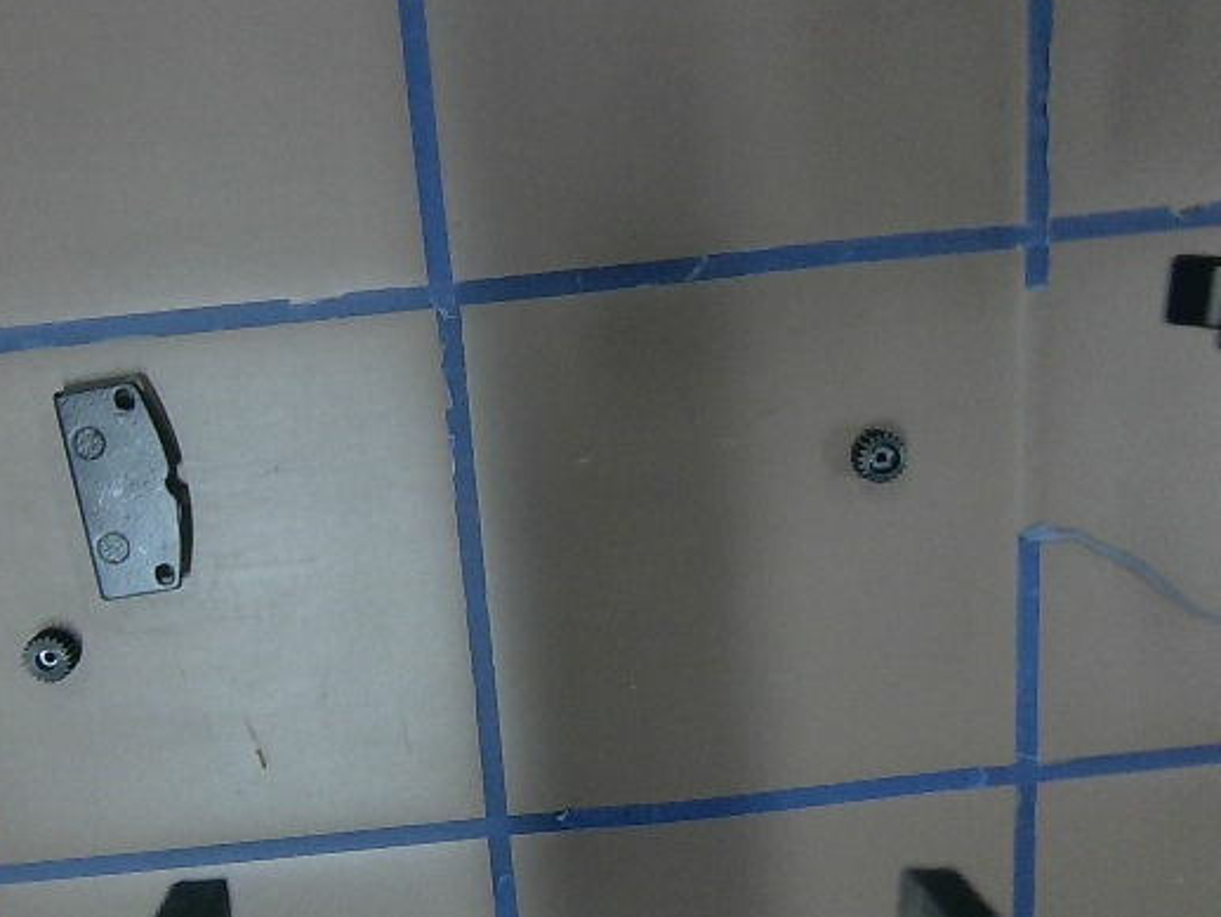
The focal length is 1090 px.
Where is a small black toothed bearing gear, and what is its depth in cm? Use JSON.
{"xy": [50, 654], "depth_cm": 47.2}
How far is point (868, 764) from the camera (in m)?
0.493
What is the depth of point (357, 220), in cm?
43.9
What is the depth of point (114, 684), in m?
0.482
